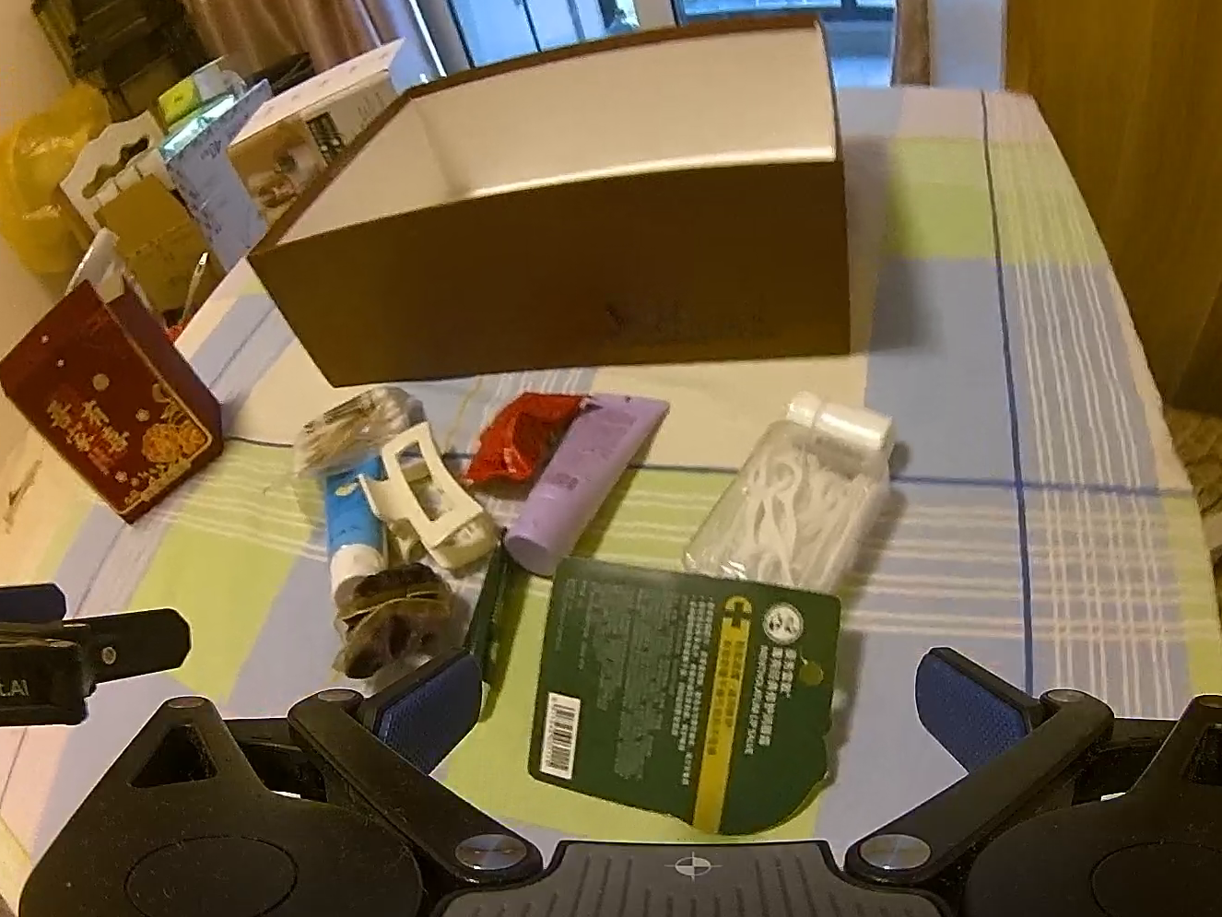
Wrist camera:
depth at the lilac tube - 332 mm
farthest of the green card packet located at (686, 693) and the red sachet - the red sachet
true width of the lilac tube - 32 mm
